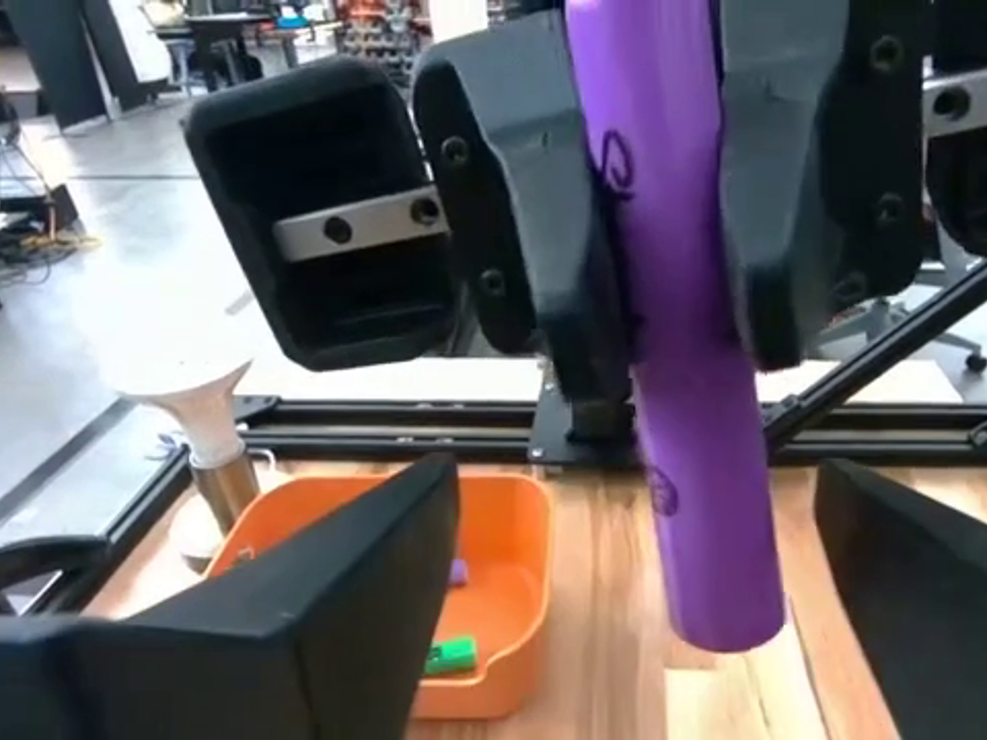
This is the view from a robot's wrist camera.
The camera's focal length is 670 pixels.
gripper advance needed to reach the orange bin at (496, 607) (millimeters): 281
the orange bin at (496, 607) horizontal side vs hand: left
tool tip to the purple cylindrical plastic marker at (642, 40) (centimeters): 6.7
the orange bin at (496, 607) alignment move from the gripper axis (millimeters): left 76, down 252
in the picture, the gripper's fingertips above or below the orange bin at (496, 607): above
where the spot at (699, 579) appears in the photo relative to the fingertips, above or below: below
